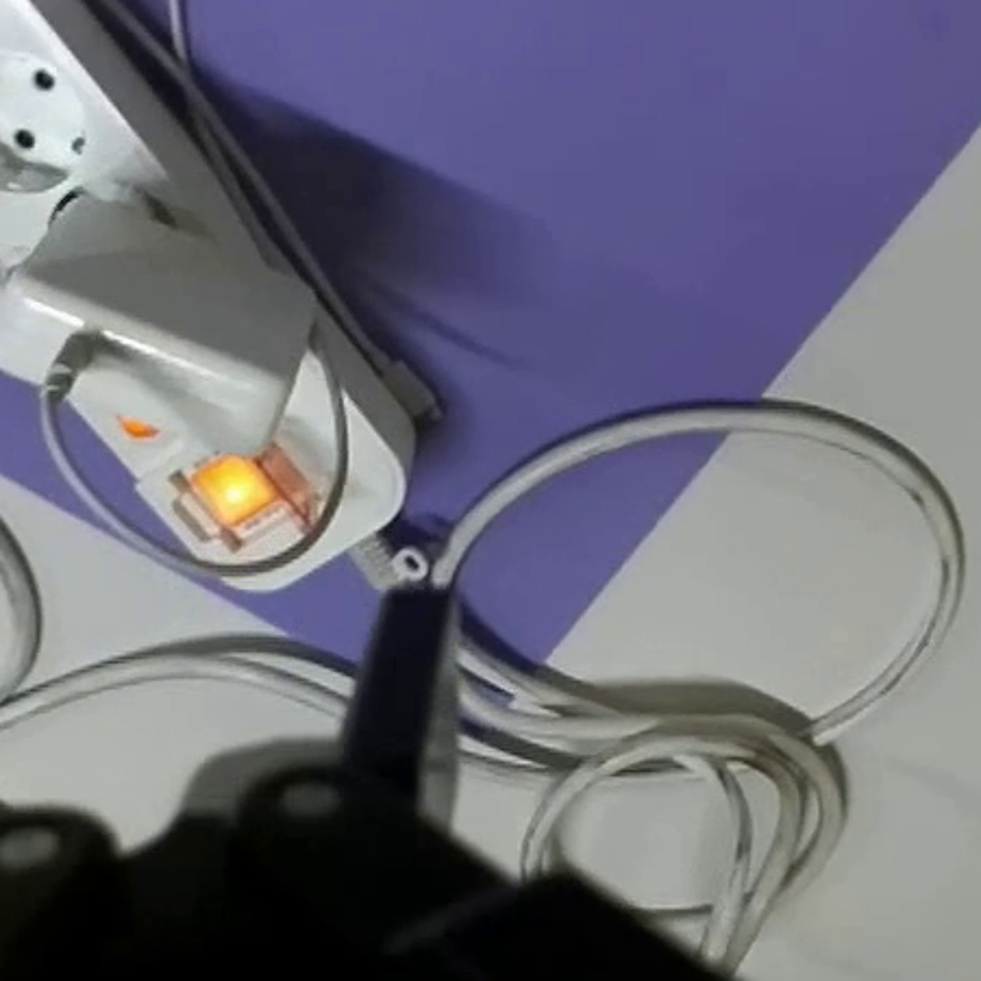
Query: From this vantage point, how far off is the purple sheet @ (621, 29)?
Result: The purple sheet @ (621, 29) sits about 474 mm away.
Query: The white plug @ (146, 323) width?
Result: It's about 73 mm across.
Query: Please report the distance between the lens and the white plug @ (146, 323).
Result: About 395 mm.
Query: Roughly how far is the white plug @ (146, 323) from the purple sheet @ (621, 29) in the actual scene?
Result: Best guess: 171 mm.
